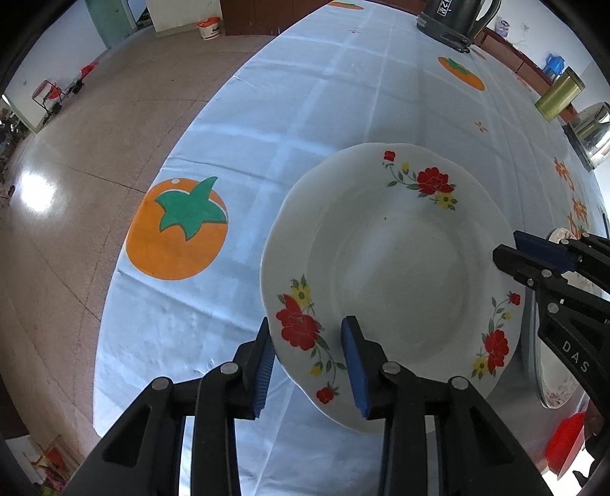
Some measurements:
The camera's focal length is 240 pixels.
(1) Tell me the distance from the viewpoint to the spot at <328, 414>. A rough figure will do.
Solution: From the viewpoint of this photo, the spot at <328, 414> is 4 inches away.
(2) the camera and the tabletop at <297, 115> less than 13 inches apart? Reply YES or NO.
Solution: YES
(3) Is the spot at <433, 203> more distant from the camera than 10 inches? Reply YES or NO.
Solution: NO
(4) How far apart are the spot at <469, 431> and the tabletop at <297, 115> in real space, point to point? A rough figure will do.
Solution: The direct distance between the spot at <469, 431> and the tabletop at <297, 115> works out to 9 inches.
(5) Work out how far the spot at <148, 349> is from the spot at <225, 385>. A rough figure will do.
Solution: The actual distance between the spot at <148, 349> and the spot at <225, 385> is close to 4 inches.
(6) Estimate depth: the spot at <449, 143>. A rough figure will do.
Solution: In this image, the depth of the spot at <449, 143> is roughly 7 inches.
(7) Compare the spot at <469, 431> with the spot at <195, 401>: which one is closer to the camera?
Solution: Looking at the spot at <469, 431> and the spot at <195, 401>, the camera sits closer to the spot at <469, 431>.
